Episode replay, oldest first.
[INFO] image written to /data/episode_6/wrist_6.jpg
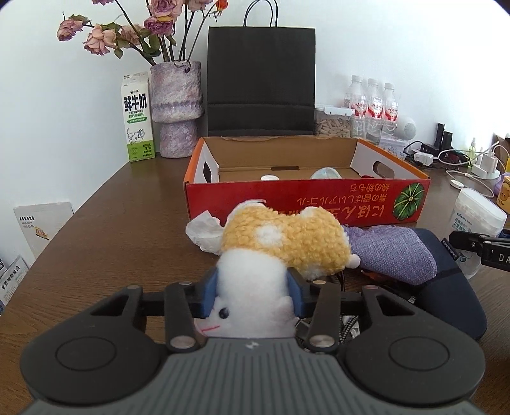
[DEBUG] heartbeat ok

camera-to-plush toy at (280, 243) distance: 6 inches
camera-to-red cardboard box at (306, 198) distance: 10 inches
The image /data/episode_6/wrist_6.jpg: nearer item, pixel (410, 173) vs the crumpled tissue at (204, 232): the crumpled tissue at (204, 232)
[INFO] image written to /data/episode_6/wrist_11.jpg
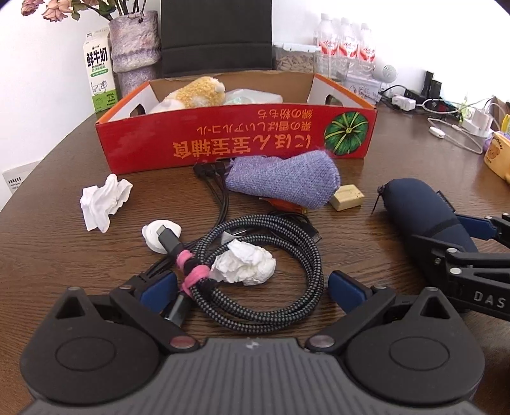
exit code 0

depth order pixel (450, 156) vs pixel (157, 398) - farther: pixel (450, 156)
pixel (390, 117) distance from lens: 17 inches
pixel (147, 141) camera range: 9 inches
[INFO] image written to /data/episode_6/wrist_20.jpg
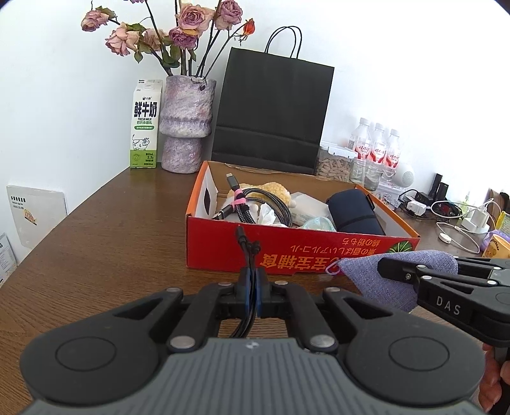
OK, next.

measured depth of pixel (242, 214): 12 inches
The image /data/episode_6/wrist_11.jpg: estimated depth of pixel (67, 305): 3 inches
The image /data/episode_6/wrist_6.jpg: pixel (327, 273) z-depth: 6 inches
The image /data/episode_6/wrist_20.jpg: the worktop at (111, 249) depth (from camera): 11 inches
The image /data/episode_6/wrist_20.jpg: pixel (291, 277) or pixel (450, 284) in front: pixel (450, 284)
